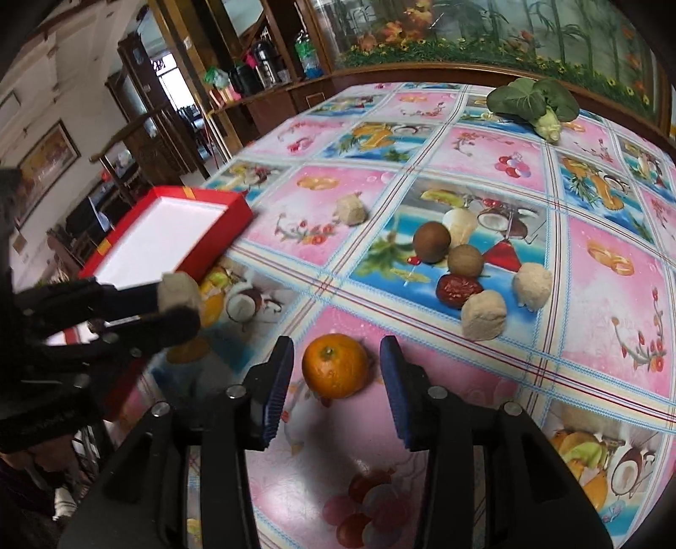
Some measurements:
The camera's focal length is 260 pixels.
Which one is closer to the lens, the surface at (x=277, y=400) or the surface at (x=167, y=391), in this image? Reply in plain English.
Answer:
The surface at (x=277, y=400) is closer.
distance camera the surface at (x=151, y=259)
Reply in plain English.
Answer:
It's 25.5 cm away.
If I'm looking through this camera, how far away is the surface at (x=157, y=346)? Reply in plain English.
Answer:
9.6 cm, roughly.
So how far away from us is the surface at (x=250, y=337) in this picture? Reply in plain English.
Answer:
Approximately 16.4 cm.
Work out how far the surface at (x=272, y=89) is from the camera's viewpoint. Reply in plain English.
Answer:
Maybe 123.6 cm.
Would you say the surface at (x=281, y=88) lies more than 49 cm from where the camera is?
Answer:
yes
